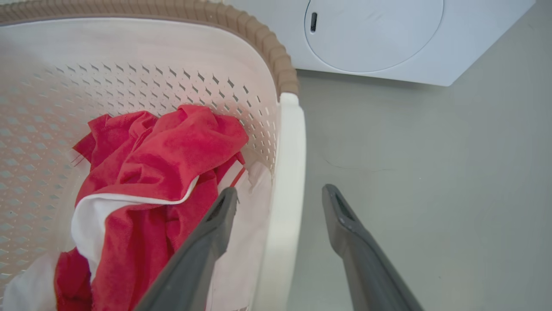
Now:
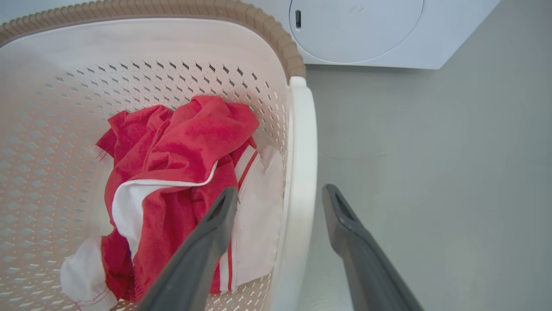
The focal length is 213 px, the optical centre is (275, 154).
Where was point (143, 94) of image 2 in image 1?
[127, 99]
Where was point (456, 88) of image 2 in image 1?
[467, 107]
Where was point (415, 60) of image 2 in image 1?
[427, 75]
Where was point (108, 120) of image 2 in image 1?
[89, 123]
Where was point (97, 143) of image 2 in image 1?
[74, 146]
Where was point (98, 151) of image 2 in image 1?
[74, 155]
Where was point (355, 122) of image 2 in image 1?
[359, 138]
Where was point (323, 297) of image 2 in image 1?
out of view
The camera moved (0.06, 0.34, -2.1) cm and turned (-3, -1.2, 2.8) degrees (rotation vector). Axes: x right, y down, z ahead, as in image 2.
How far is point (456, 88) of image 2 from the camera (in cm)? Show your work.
Same point in image 1: (467, 107)
Lens distortion: too large to triangulate
Estimated depth: about 21.9 cm
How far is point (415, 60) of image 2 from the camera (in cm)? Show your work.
Same point in image 1: (427, 75)
Lens distortion: small
With the camera's turn undone = (427, 75) rotated by (3, 1.2, -2.8) degrees = (433, 53)
Disparity in x = 433 - 415 = 18 px
Pixels from centre = 433 - 275 = 158 px
Depth = (focal length * move right - pixels from centre * move ahead) / disparity = (213 * 0.06 - 158 * (-2.1)) / 18 = (12.78 - (-331.8)) / 18 = 344.58 / 18 = 19.1 cm
